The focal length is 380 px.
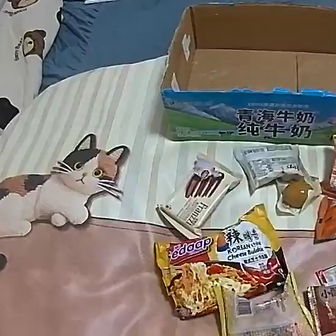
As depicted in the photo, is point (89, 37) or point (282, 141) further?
point (89, 37)

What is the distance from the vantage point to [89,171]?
0.609m

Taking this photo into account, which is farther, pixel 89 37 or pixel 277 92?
pixel 89 37

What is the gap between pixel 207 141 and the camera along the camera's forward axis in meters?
0.630

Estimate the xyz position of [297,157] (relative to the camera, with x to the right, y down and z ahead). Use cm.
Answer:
(20.8, -2.1, 58.0)

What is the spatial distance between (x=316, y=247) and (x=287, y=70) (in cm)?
37.2

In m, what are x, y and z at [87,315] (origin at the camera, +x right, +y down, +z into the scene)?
(-0.116, 0.196, 0.477)

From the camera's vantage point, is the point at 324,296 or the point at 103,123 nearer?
the point at 324,296

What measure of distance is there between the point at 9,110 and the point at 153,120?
75.7 centimetres

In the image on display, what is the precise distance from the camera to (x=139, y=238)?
1.775ft

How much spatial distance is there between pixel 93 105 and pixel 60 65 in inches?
34.64

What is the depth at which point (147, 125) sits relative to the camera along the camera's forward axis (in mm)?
657

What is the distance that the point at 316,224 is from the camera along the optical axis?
1.716 feet

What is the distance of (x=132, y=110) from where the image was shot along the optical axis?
67.7 cm

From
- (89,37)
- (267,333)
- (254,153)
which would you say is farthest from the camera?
(89,37)

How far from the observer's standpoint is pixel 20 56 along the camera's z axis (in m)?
1.382

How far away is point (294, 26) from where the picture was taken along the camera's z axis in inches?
26.82

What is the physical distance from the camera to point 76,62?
1.461 meters

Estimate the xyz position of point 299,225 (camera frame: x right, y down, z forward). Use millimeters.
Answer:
(195, 83, 527)

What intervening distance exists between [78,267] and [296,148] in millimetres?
394

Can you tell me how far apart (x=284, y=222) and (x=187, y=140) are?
0.708ft

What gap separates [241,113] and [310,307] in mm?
307

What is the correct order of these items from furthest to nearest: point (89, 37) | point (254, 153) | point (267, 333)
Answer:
point (89, 37) → point (254, 153) → point (267, 333)
